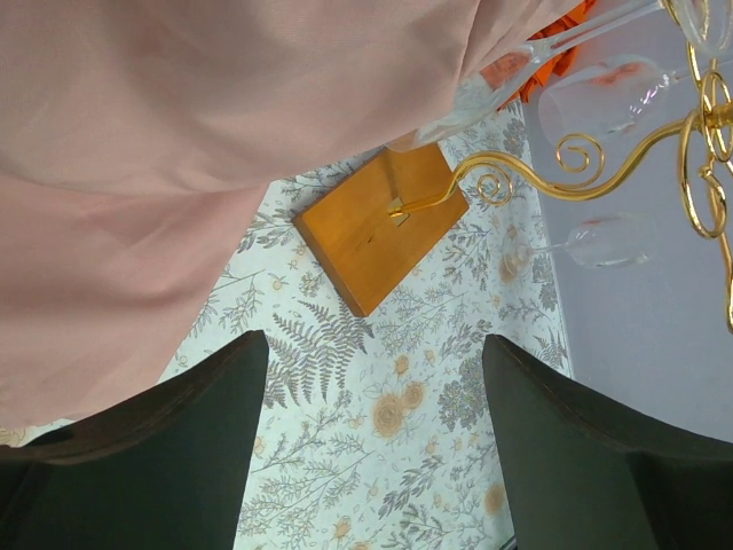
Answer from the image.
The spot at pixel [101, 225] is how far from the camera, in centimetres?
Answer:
33.4 cm
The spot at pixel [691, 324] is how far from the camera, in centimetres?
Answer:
68.3 cm
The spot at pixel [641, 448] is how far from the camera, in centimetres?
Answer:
6.5 cm
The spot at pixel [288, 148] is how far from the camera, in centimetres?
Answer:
24.3 cm
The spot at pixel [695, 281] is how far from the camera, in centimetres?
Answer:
66.9 cm
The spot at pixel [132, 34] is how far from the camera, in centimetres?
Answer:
17.9 cm
